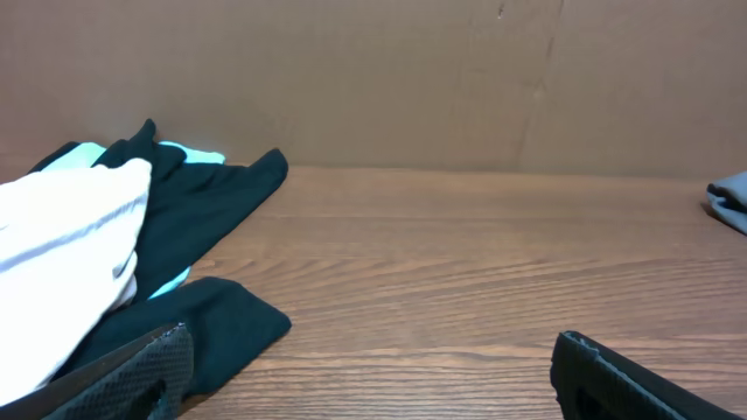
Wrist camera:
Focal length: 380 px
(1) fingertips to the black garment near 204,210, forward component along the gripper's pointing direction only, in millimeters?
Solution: approx. 326 mm
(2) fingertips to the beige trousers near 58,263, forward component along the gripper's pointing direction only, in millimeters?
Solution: approx. 169 mm
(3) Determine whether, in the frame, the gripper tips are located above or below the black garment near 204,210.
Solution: below
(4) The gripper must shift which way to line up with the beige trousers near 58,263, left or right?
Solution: left
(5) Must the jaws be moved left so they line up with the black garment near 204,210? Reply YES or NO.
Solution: YES
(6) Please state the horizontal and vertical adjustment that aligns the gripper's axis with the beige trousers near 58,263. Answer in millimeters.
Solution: 243 mm to the left, 90 mm down
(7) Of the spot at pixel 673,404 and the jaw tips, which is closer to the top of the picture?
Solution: the jaw tips
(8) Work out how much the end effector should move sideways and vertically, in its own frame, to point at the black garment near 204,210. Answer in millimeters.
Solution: 200 mm to the left, 122 mm down
